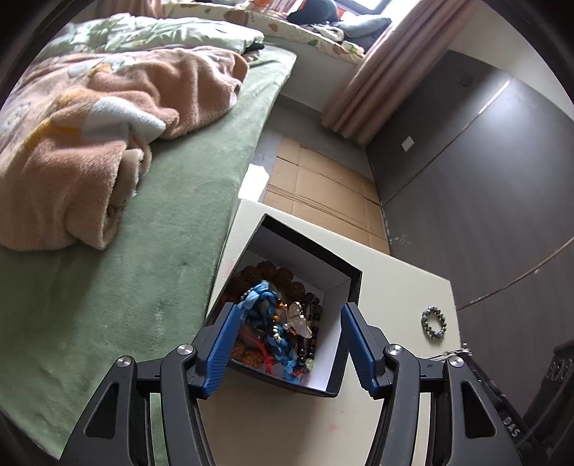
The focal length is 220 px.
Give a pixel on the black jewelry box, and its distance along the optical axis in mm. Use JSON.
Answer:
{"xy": [334, 287], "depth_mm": 220}

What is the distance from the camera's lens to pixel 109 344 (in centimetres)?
12.3

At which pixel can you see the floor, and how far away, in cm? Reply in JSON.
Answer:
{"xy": [316, 190], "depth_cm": 106.2}

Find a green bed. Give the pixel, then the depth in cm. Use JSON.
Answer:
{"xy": [144, 233], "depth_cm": 18.1}

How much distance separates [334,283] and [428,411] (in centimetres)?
26.7

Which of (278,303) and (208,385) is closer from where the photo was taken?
(208,385)

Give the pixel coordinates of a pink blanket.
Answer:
(90, 143)

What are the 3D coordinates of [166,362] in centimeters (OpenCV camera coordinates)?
(-4.5, 4.2, 6.5)

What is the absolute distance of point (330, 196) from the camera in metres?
1.085

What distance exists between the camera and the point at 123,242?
16.7cm

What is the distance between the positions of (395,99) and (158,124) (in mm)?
1570

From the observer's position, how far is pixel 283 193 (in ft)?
3.129

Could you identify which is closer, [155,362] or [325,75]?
[155,362]

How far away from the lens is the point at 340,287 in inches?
8.29

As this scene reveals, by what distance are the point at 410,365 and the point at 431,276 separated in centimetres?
36.9

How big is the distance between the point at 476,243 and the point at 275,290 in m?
0.821

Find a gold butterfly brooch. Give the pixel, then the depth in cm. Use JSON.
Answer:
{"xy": [298, 321], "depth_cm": 16.6}

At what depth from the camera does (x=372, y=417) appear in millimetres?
184

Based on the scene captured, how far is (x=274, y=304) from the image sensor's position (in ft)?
0.508

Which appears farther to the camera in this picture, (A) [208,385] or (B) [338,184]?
(B) [338,184]

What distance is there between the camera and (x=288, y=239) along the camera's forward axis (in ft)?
0.627

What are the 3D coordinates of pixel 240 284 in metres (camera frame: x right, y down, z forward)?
(-0.039, 0.029, 0.177)
